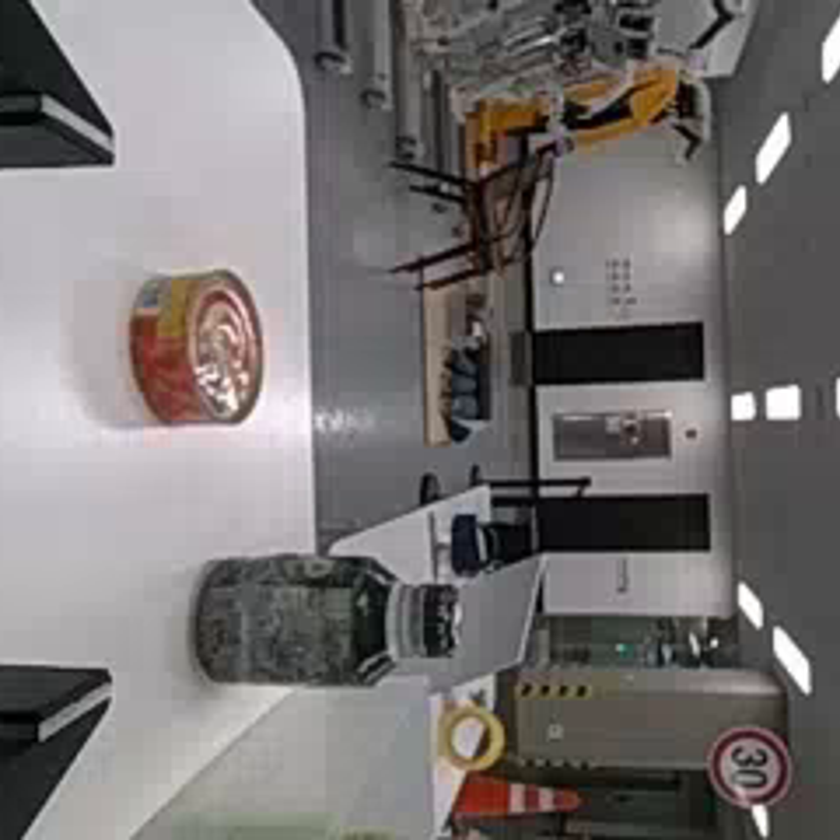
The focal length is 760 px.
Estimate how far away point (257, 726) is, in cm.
39.7
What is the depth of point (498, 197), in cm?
390.6
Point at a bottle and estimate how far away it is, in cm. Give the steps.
Pixel: (302, 621)
Endpoints: (197, 621), (456, 621)
Span in the image = 456 - 197 = 259 px
Actual span ≈ 13.3 cm
Distance from the camera = focal length * actual span / span in the image = 760 * 13.3 / 259 = 39.0 cm
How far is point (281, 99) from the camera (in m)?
0.523
